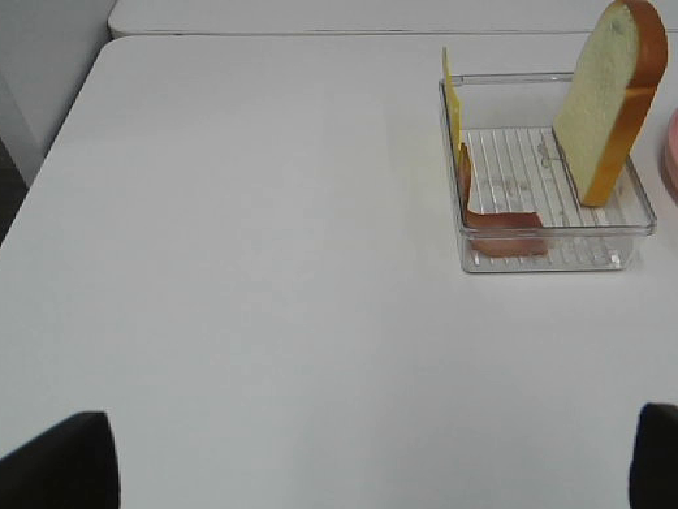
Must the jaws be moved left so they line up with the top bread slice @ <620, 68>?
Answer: nope
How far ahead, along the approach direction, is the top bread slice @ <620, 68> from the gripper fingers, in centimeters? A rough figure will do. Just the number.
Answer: 37
